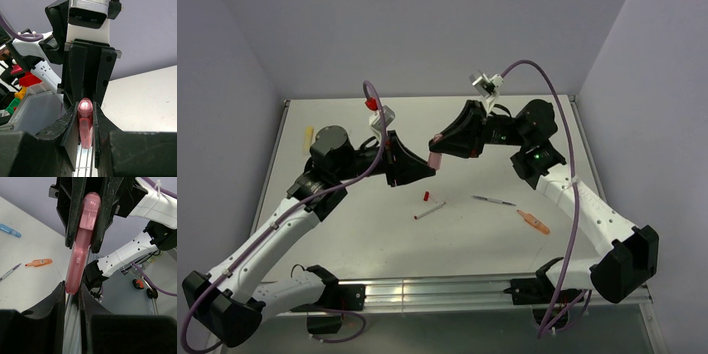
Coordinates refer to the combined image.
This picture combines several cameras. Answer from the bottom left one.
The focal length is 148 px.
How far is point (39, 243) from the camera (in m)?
0.65
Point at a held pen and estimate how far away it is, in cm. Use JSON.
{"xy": [79, 251], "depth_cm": 10.8}
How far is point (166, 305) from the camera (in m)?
1.28
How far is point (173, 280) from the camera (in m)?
1.05
